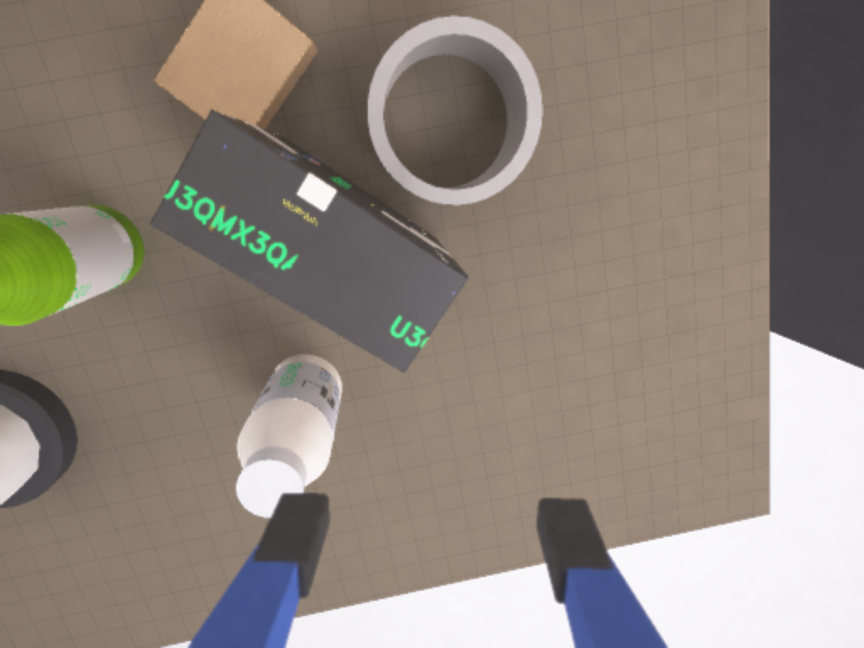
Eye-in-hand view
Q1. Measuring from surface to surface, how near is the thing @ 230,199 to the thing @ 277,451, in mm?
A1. 61

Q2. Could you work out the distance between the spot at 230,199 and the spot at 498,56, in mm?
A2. 169

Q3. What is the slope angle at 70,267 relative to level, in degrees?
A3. 90

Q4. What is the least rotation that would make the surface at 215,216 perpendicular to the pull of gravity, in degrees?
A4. 0

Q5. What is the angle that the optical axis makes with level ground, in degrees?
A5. 74

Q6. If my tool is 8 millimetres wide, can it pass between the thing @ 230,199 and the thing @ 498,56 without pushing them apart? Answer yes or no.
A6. Yes

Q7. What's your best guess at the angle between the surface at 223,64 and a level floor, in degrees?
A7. 0

